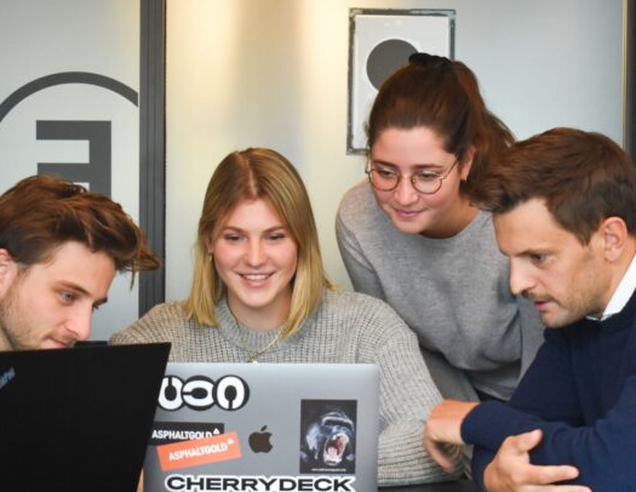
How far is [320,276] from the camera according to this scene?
2.36m

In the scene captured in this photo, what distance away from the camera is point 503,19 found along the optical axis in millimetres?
3570

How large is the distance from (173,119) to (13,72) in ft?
1.55

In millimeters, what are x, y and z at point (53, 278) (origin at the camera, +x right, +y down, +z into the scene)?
(-425, 52, 1949)

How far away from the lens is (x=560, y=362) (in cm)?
197

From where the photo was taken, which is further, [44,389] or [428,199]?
[428,199]

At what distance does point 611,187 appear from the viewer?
70.2 inches

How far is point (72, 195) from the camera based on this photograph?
2049mm

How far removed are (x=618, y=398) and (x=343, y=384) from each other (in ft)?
1.27

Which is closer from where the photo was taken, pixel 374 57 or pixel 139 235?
pixel 139 235

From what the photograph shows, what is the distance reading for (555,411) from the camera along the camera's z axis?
198cm

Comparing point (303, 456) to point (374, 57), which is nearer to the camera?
point (303, 456)

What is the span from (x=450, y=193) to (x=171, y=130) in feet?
4.38

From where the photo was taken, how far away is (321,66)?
11.7 feet

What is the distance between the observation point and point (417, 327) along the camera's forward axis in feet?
8.62

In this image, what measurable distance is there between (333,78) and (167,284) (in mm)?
772

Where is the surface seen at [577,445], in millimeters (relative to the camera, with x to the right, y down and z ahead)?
(342, 263, 1597)

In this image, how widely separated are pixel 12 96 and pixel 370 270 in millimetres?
1385

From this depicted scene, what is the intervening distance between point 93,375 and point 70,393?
1.6 inches

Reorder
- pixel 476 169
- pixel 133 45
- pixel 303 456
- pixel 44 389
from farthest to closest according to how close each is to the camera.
pixel 133 45, pixel 476 169, pixel 303 456, pixel 44 389

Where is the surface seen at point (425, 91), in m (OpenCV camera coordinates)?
(0.21, -0.30, 2.41)

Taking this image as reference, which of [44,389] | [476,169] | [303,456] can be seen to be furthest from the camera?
[476,169]

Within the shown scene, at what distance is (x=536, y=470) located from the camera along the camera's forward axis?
5.31 feet
